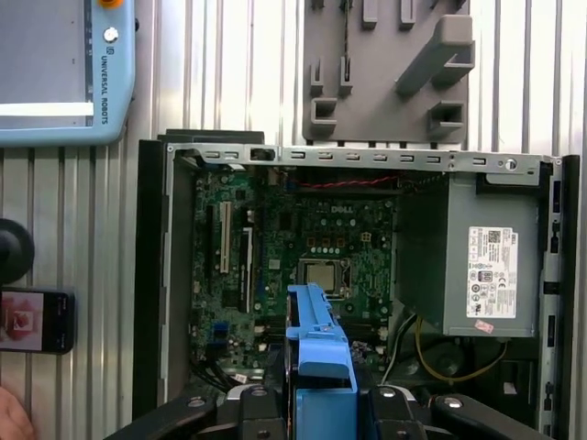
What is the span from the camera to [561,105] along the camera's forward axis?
0.463 metres

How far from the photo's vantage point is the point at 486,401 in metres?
0.411

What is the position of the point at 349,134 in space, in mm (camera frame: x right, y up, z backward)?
(71, 113, -455)

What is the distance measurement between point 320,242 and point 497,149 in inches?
10.19

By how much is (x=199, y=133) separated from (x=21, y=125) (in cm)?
26.5

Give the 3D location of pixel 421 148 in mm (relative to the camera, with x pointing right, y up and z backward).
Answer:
(163, 97, -460)

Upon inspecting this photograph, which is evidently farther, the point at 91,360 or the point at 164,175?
the point at 91,360

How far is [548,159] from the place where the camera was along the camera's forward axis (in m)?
0.297

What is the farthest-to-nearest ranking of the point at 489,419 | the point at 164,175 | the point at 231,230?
1. the point at 231,230
2. the point at 164,175
3. the point at 489,419

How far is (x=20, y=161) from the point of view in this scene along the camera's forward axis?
0.461 m

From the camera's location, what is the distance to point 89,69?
1.394ft

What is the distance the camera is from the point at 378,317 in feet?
1.470

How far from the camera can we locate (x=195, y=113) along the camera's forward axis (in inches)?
18.13

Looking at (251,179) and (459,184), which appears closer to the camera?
(459,184)

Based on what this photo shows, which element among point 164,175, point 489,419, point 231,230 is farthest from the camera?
point 231,230

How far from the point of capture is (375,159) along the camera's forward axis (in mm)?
292

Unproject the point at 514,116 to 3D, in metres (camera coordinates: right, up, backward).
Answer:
(0.284, 0.138, -0.463)

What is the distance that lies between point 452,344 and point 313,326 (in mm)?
370

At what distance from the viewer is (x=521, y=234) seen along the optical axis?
30.7cm

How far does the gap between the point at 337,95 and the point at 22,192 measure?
1.381ft

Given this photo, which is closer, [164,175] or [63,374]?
[164,175]

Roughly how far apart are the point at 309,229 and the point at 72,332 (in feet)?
1.074

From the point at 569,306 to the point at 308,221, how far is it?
267 millimetres
